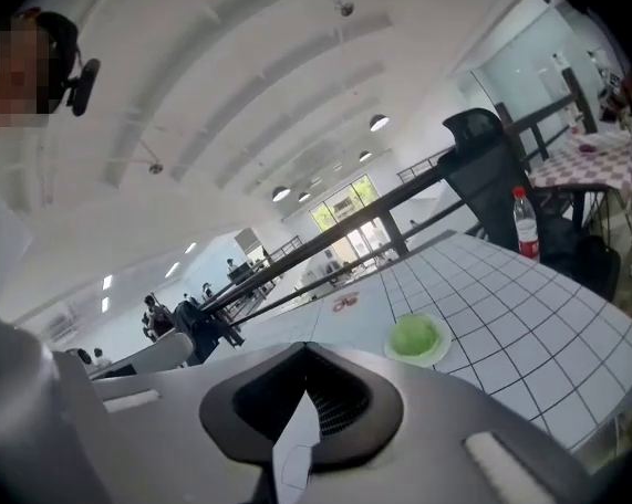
**Question:** is pixel (287, 134) more distant from the lens than pixel (184, 137)
Format: JSON
**Answer:** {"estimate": true}

**Question:** Is pixel (325, 113) in front of pixel (355, 216), as seen from the camera? Format: JSON
**Answer:** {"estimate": false}

**Question:** So how far away from us is pixel (227, 163) in this picture? Measure in metres. Format: JSON
**Answer:** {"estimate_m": 3.50}

**Question:** Need to know if pixel (204, 113) is further from the camera than pixel (342, 109). Format: JSON
**Answer:** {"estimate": false}

**Question:** Report the point-to-point distance between pixel (355, 216) and pixel (227, 163). Measure in metres. Format: JSON
**Answer:** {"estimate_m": 4.09}

